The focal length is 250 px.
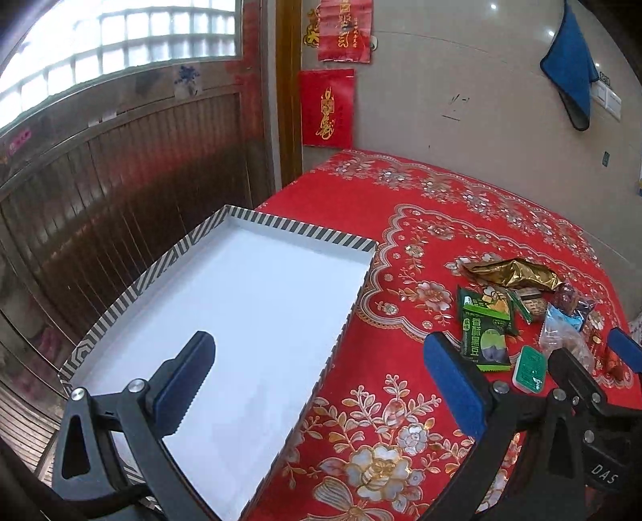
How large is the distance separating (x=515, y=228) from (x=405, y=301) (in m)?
0.365

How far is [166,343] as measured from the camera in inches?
8.21

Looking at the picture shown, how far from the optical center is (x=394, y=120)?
23.47 inches

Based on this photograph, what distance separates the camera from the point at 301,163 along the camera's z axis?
801mm

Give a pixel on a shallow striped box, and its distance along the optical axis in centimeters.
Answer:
[257, 305], 25.3 centimeters

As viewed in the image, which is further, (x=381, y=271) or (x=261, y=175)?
(x=261, y=175)

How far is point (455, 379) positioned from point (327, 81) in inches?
30.91

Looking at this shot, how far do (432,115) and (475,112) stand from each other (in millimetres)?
130

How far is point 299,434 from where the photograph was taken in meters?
0.159

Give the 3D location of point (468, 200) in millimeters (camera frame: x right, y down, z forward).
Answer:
(335, -144, 463)

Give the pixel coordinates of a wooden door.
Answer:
(120,180)

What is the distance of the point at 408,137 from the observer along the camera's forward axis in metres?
0.609

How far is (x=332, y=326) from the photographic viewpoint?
9.24 inches

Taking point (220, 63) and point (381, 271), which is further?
point (220, 63)

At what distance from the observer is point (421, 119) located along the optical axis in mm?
559

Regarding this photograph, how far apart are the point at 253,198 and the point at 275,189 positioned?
112mm

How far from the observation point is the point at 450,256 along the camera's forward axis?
0.318 m

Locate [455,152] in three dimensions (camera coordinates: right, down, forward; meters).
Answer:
(0.391, -0.319, 0.573)
